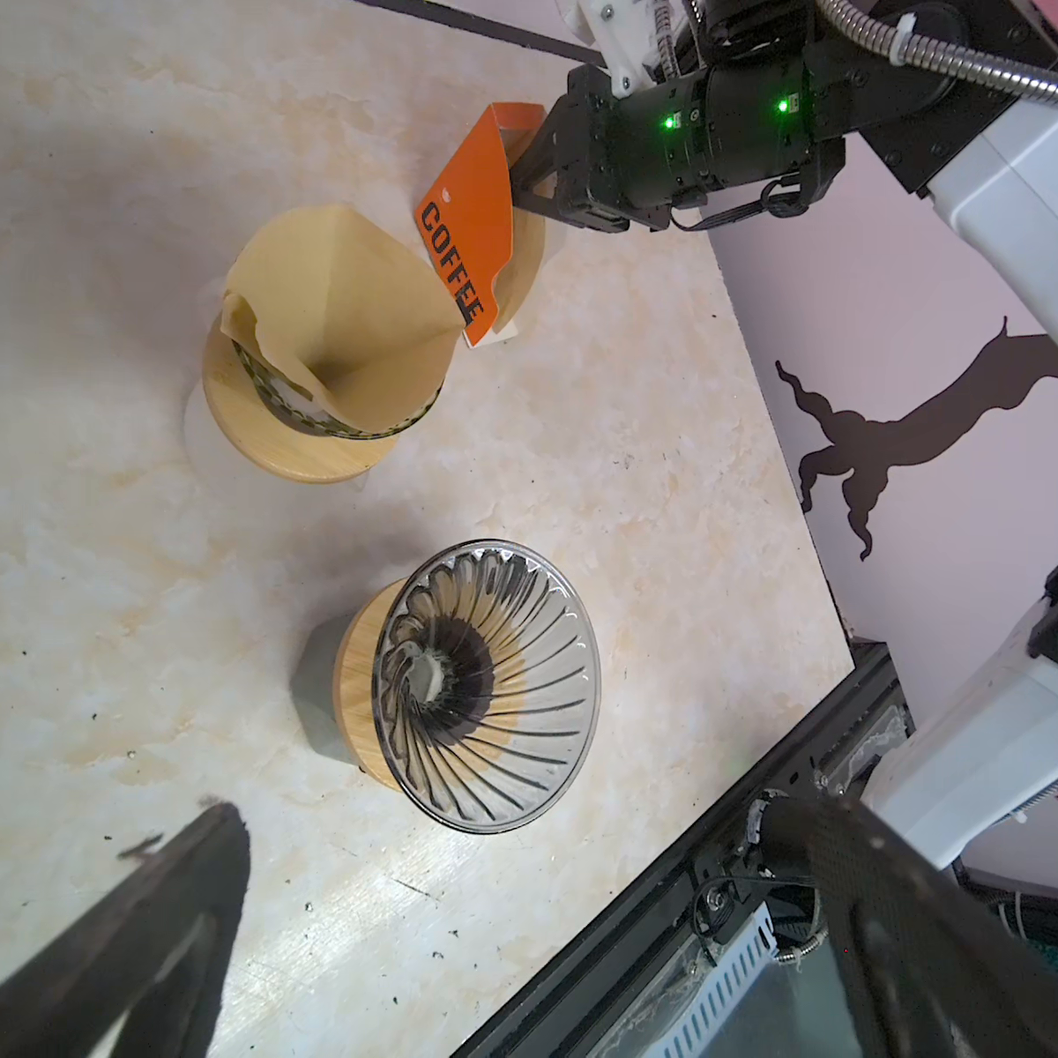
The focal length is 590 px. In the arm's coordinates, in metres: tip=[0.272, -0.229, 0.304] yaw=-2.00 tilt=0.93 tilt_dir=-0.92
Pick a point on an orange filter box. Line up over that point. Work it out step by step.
Orange filter box: pixel (480, 236)
Spot straight below the gripper: (237, 755)
Offset right in the picture ≈ 0.106 m
Offset up in the picture ≈ 0.328 m
Picture right, in the arm's axes = (cos(yaw), sin(yaw)) = (cos(-2.00), sin(-2.00)) = (-0.416, -0.909)
Picture up, in the arm's axes = (-sin(yaw), cos(yaw)) = (0.909, -0.416)
Move = offset right × picture right + offset up × picture up = 0.106 × (-0.416, -0.909) + 0.328 × (0.909, -0.416) = (0.254, -0.233) m
New position = tip + move = (0.272, -0.229) + (0.254, -0.233) = (0.526, -0.462) m
Distance to move = √(0.254² + (-0.233)²) = 0.345 m
Lined up before moving (within 0.02 m)? 0.345 ≥ 0.02, so no
